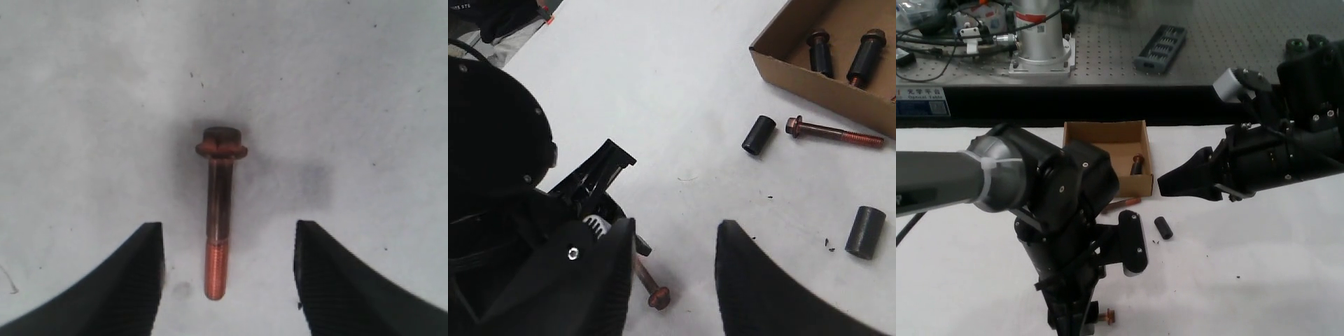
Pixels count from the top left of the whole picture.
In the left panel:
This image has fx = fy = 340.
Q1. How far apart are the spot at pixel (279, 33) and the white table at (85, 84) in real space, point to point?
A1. approx 0.081 meters

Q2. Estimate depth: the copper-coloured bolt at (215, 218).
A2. 0.146 meters from the camera.

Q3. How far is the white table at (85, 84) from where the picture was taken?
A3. It's 0.141 meters away.

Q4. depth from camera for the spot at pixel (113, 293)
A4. 0.074 meters or so.

